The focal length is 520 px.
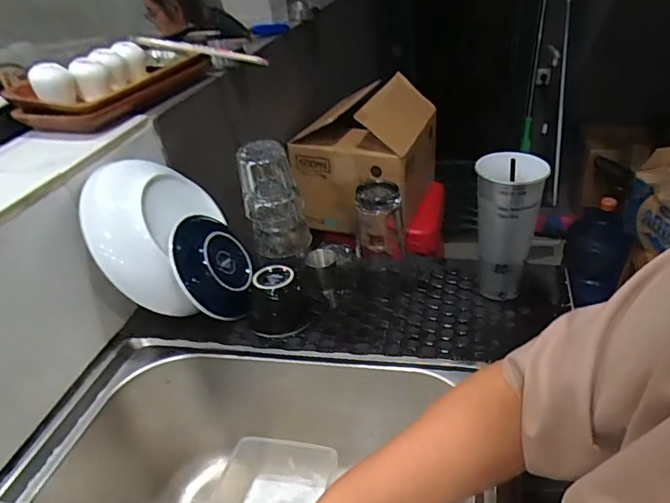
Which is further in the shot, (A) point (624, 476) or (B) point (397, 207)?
(B) point (397, 207)

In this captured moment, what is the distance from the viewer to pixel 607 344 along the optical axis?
12.09 inches

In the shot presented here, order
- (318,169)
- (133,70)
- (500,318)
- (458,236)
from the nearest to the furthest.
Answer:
(500,318) < (133,70) < (318,169) < (458,236)

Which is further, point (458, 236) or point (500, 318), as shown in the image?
point (458, 236)

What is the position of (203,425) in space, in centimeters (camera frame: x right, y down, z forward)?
(-17.4, 23.9, 72.6)

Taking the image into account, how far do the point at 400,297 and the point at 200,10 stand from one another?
0.762 metres

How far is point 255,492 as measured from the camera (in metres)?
0.715

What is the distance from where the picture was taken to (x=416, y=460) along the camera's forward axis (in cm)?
38.4

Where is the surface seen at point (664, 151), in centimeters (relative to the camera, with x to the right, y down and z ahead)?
(111.1, -33.8, 164.5)

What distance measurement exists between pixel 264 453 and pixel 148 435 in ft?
0.512

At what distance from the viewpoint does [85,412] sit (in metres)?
0.629

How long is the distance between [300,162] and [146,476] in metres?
0.737

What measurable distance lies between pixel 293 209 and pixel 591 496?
1.737ft

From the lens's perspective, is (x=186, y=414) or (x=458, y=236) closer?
(x=186, y=414)

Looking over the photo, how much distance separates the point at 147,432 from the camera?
0.726 metres

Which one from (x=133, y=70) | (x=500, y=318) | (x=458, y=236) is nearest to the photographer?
(x=500, y=318)

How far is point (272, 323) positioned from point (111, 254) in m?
0.198

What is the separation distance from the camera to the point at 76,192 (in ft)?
2.155

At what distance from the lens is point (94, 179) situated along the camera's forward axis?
2.237 ft

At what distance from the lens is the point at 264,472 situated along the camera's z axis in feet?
2.374

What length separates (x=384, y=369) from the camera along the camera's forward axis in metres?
0.628

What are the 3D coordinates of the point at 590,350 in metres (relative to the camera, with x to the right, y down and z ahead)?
(0.169, 0.065, 0.318)

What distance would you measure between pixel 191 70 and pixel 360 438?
0.666 m
